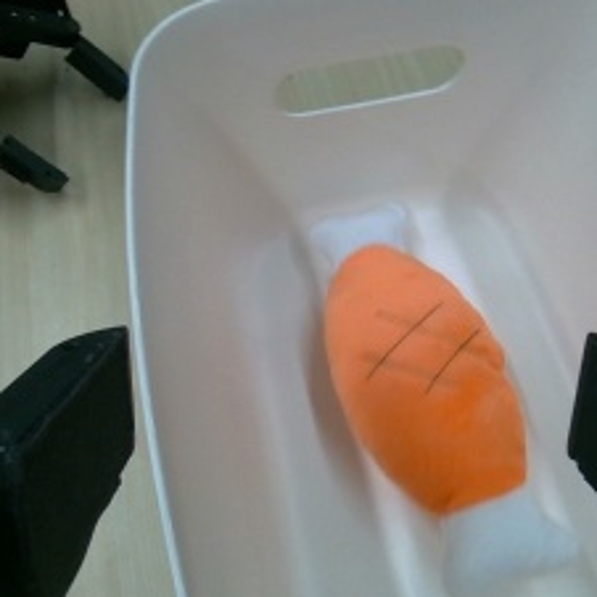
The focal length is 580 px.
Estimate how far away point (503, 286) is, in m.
0.308
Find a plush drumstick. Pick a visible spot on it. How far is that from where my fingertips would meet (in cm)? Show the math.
Where the fingertips would meet: at (340, 350), depth ≈ 11.2 cm
Plush drumstick: at (426, 389), depth ≈ 23.1 cm
Ahead = object depth − fingertip depth = 23.1 − 11.2 = 11.9 cm
Right of the fingertips ≈ 4.4 cm
Down from the fingertips ≈ 2.3 cm
Straight-line distance = √(ahead² + right² + down²) = √(11.9² + 4.4² + 2.3²) = 12.9 cm
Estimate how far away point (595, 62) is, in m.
0.229
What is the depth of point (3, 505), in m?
0.062
